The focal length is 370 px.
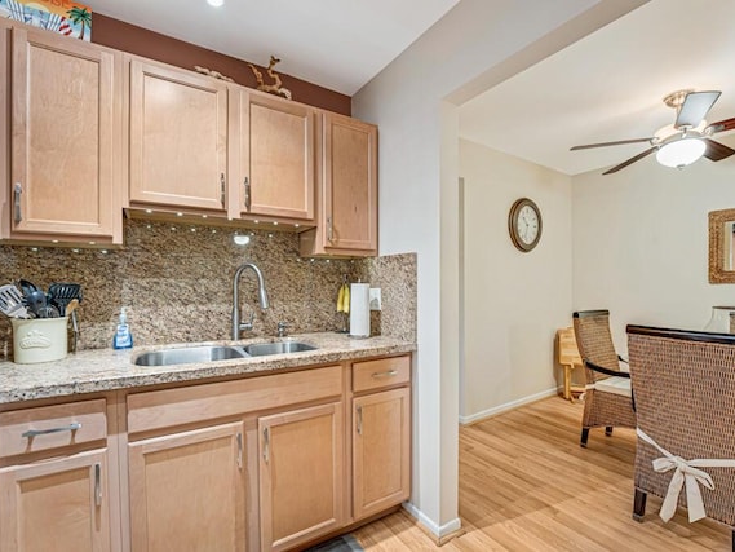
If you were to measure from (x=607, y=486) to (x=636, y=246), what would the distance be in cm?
255

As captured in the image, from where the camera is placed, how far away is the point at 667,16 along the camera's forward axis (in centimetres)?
170

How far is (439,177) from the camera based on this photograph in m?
1.83

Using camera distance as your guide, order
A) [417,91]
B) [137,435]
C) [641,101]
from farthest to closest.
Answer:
[641,101] → [417,91] → [137,435]

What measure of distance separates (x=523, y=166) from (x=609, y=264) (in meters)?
1.45

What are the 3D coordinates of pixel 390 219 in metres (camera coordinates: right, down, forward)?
(0.14, -0.34, 2.19)

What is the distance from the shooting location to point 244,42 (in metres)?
2.00

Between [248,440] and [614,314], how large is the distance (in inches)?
156

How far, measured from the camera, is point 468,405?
3.33 metres

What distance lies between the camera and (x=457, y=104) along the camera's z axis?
1864 millimetres

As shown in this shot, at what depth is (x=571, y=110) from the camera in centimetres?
269

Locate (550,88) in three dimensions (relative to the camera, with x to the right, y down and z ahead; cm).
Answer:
(121, -124, 238)

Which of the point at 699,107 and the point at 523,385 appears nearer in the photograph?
the point at 699,107

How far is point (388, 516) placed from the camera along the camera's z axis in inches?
78.5

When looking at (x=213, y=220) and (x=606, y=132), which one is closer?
(x=213, y=220)

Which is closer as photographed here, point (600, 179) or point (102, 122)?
point (102, 122)

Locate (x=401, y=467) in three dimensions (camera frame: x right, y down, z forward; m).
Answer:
(0.18, 1.02, 1.97)

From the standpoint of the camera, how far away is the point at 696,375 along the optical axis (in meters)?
1.63

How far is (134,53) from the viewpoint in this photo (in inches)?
74.8

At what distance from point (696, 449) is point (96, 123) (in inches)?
120

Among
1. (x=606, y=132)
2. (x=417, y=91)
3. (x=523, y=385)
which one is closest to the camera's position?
(x=417, y=91)

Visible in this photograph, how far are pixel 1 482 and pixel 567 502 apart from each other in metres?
2.56

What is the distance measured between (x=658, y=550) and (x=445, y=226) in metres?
1.86
